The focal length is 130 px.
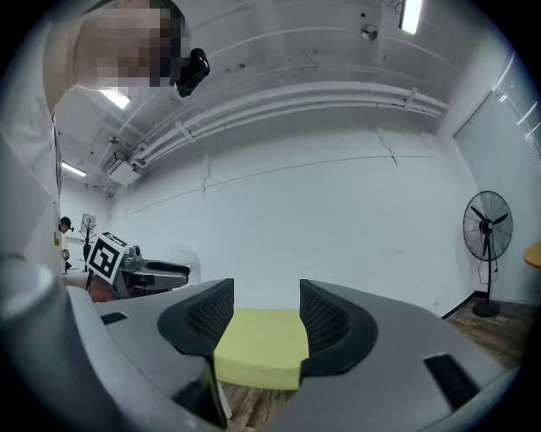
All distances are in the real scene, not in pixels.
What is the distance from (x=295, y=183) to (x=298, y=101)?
0.915 m

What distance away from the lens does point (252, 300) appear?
1139mm

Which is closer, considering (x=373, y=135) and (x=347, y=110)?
(x=373, y=135)

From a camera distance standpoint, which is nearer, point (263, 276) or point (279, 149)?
point (263, 276)

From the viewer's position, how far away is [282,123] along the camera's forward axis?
1.629m

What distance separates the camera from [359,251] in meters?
1.043

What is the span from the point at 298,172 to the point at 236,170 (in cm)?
76.6

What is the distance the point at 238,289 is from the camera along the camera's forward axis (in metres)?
1.198

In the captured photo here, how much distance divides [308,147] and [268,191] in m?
0.749

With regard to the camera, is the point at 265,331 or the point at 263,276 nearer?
the point at 265,331

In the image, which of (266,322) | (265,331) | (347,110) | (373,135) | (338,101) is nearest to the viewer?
(265,331)

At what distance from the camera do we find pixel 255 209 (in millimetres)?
1369

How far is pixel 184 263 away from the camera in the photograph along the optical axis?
4.255 ft

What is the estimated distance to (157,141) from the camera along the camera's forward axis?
130.2 centimetres

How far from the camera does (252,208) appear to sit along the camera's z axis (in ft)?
4.531

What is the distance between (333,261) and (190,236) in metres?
1.635

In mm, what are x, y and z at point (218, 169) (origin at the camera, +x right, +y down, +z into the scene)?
(-721, -638, 1657)

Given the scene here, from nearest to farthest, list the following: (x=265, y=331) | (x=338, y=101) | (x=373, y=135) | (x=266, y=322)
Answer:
(x=265, y=331)
(x=266, y=322)
(x=338, y=101)
(x=373, y=135)

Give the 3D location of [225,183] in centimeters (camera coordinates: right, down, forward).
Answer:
(-55.9, -40.8, 154.9)

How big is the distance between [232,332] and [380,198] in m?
1.706

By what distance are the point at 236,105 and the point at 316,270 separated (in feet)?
5.957

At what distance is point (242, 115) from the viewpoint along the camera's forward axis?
1.230 metres

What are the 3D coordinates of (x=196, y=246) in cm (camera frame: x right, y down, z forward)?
(-89.2, 37.6, 142.6)
